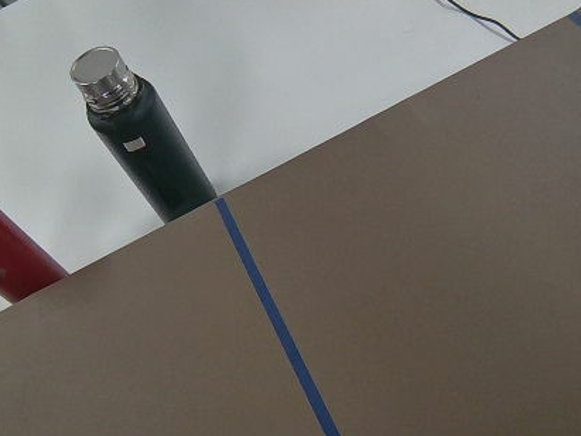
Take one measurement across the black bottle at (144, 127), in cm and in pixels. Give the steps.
Actual span ≈ 6.6 cm
Opposite edges: (108, 149), (168, 114)
Span in the image = sqrt((168 - 108)^2 + (149 - 114)^2) = 69 px
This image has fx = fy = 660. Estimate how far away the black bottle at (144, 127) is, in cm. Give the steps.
Depth = focal length * actual span / span in the image = 660 * 6.6 / 69 = 63.1 cm
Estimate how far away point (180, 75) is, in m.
0.907
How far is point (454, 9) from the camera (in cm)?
85.3
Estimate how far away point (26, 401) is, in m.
0.575
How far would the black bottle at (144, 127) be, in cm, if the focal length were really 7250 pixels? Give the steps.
Depth = focal length * actual span / span in the image = 7250 * 6.6 / 69 = 693.5 cm
